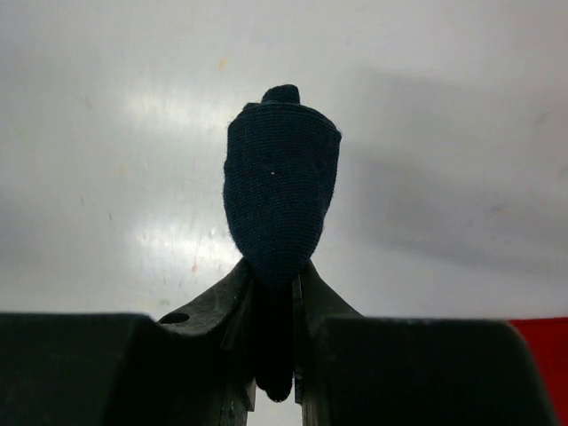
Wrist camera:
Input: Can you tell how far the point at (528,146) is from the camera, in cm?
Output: approximately 21.8 cm
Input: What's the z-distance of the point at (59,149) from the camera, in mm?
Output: approximately 260 mm
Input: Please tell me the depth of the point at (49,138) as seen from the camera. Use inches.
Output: approximately 10.2 in
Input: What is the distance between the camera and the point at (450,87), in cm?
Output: approximately 21.9 cm
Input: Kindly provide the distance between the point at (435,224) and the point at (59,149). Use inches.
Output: approximately 10.9 in
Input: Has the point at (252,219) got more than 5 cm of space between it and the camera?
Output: yes
